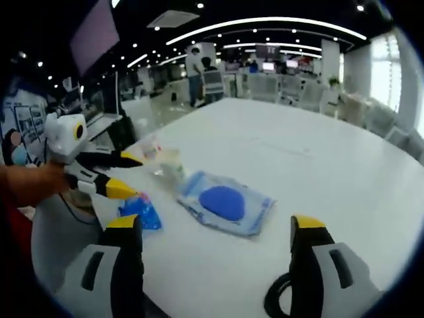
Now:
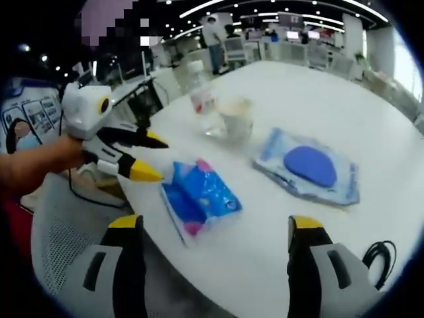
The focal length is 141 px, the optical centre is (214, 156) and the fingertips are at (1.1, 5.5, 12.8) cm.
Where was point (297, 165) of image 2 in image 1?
[208, 201]
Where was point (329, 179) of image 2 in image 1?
[235, 214]
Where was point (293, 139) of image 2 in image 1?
[212, 180]
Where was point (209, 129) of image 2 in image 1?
[156, 169]
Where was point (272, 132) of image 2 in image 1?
[196, 174]
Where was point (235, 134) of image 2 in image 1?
[169, 175]
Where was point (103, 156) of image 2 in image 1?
[82, 177]
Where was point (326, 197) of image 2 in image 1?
[228, 228]
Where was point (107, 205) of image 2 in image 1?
[84, 222]
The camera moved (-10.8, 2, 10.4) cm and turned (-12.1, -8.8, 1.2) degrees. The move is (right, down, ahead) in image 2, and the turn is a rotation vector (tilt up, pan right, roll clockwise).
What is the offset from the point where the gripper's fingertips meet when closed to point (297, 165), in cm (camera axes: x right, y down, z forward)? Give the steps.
In image 1: (208, 201)
Lens distortion: too large to triangulate
Depth ≈ 21.7 cm
Right of the camera ≈ 14.5 cm
Down from the camera ≈ 1.6 cm
From the fingertips = (right, down, depth) − fingertips = (14.5, 1.6, 21.7) − (1.1, 5.5, 12.8) = (13.4, -3.9, 8.9) cm
Is that point where the fingertips would close? no
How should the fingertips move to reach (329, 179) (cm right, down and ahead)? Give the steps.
In image 1: (235, 214)
Lens distortion: too large to triangulate
Depth ≈ 18.1 cm
Right of the camera ≈ 19.9 cm
Down from the camera ≈ 3.9 cm
From the fingertips = (right, down, depth) − fingertips = (19.9, 3.9, 18.1) − (1.1, 5.5, 12.8) = (18.8, -1.6, 5.3) cm
Is that point where the fingertips would close? no
